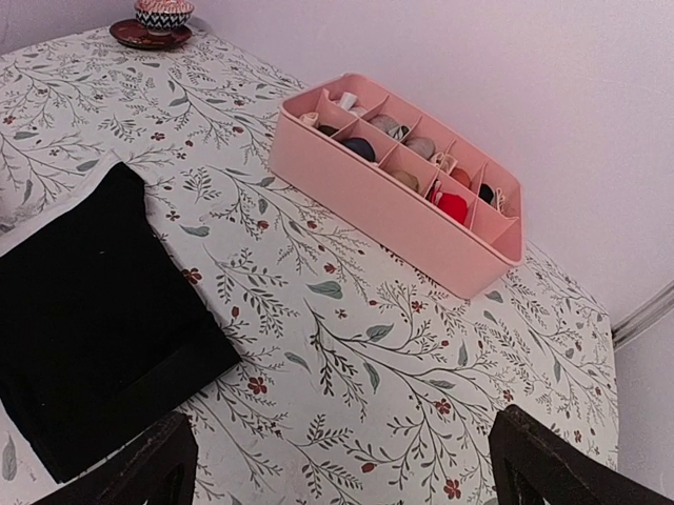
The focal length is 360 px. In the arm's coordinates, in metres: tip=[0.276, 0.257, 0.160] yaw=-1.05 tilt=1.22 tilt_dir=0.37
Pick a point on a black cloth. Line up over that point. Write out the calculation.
Black cloth: pixel (111, 339)
Spot straight below the gripper: (258, 479)
Error right in the image ≈ -0.113 m
Error up in the image ≈ 0.071 m
Image right, in the arm's axes = (cos(yaw), sin(yaw)) = (cos(-1.05), sin(-1.05)) = (0.498, -0.867)
Image up, in the arm's axes = (-sin(yaw), cos(yaw)) = (0.867, 0.498)
Move = error right × image right + error up × image up = -0.113 × (0.498, -0.867) + 0.071 × (0.867, 0.498) = (0.005, 0.133) m
Target = tip + move = (0.276, 0.257) + (0.005, 0.133) = (0.281, 0.390) m
Distance to move = √(0.005² + 0.133²) = 0.133 m
Lined up before the move (within 0.02 m)? 0.133 ≥ 0.02, so no
